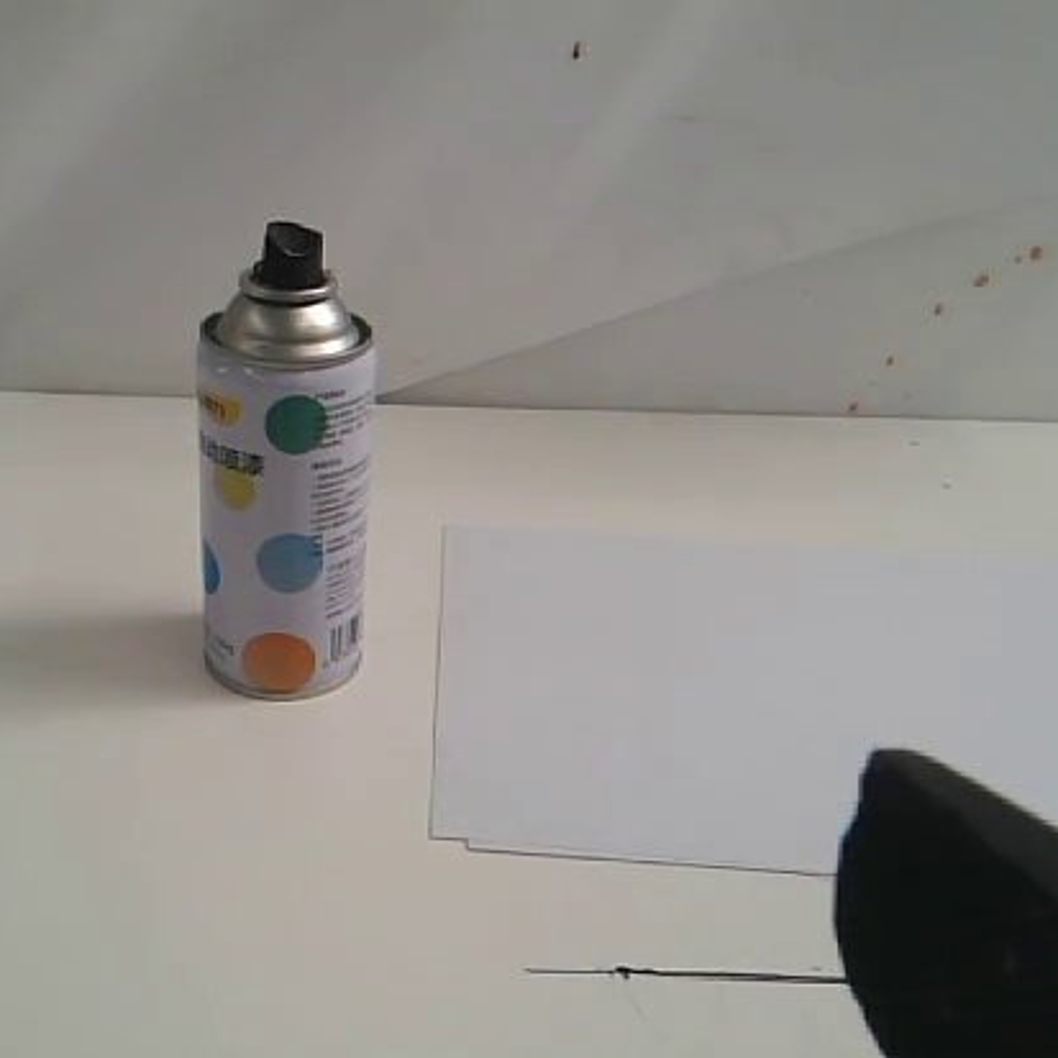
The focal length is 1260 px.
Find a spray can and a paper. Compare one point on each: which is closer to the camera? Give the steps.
Spray can: pixel (288, 490), depth ≈ 42.0 cm
Paper: pixel (797, 690), depth ≈ 47.9 cm
Depths: 42.0 < 47.9
Closer: spray can
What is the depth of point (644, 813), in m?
0.416
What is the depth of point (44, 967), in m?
0.351
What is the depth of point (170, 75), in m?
0.603
